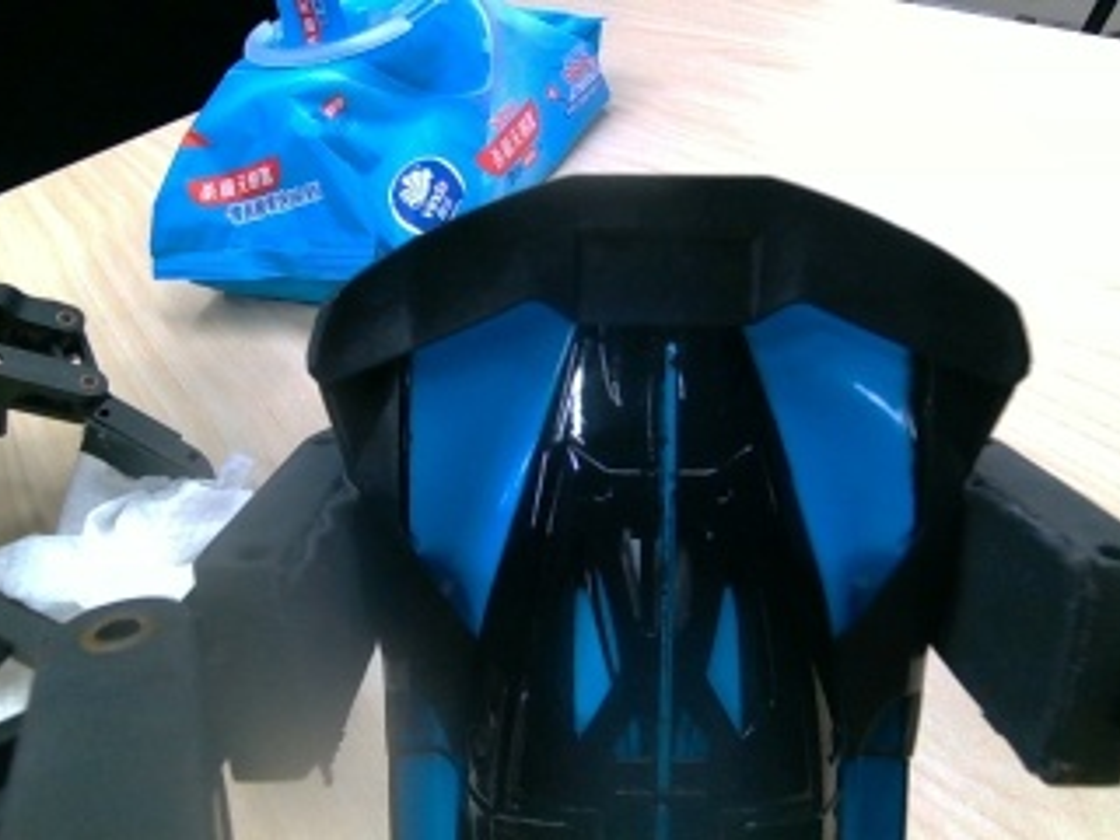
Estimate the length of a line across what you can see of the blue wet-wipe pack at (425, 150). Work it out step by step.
True span ≈ 16.8 cm
Endpoints: (180, 150), (568, 150)
Span in pixels = 568 - 180 = 388 px
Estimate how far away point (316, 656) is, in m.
0.069
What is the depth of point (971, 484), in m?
0.078
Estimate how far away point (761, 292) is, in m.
0.065
